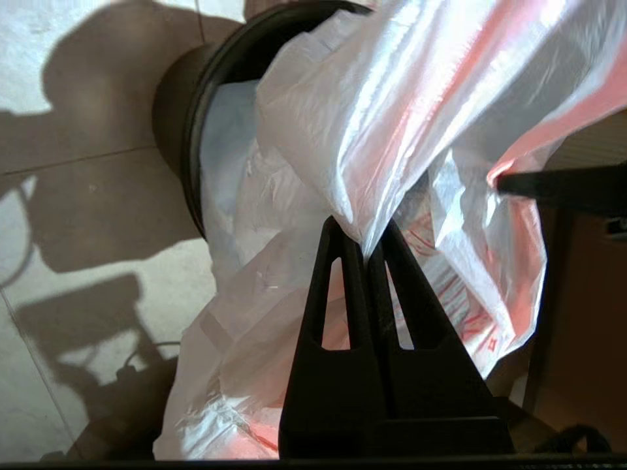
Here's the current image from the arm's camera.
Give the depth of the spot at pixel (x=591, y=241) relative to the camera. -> 1.032 meters
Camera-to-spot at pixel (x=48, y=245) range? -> 0.522 meters
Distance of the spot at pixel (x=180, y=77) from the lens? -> 0.479 meters
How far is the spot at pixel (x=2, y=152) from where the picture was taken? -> 0.473 meters
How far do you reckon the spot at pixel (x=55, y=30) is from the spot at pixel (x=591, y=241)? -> 1.141 meters
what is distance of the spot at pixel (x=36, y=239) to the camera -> 0.515 meters
